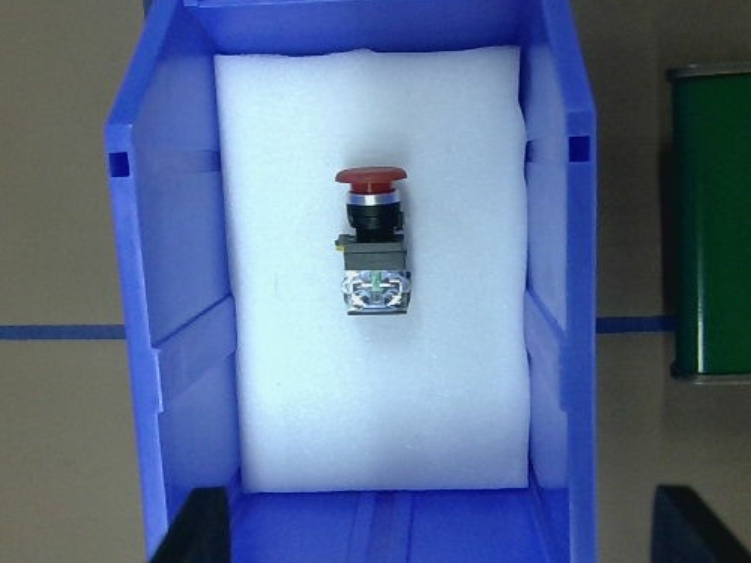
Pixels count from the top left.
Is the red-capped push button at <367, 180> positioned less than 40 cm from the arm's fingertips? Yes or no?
yes

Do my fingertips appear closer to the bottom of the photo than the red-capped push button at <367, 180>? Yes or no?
yes

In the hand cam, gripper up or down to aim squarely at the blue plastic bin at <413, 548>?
down

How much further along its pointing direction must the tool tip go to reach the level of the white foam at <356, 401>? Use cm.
24.5 cm

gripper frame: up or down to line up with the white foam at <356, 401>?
down

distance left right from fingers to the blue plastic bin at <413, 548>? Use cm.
left 0.3 cm

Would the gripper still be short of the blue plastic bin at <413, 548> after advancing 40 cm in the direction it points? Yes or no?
no

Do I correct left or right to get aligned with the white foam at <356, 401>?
left

